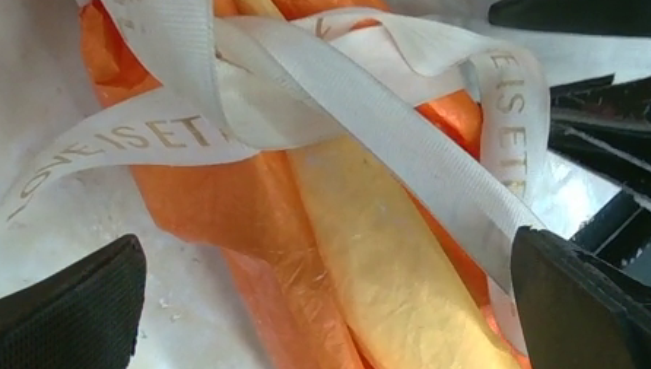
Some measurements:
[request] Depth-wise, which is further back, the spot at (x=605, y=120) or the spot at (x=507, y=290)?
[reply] spot at (x=605, y=120)
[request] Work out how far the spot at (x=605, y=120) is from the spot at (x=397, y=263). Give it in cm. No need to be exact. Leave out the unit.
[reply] 8
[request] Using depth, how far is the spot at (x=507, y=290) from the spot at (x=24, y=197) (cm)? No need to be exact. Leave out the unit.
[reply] 13
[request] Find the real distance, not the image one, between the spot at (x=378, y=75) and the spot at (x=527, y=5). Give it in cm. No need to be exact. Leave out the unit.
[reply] 10
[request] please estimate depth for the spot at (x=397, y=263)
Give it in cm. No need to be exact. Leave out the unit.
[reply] 16
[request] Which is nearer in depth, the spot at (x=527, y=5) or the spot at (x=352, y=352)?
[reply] spot at (x=352, y=352)
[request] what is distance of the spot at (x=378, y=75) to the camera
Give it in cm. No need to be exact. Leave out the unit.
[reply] 17
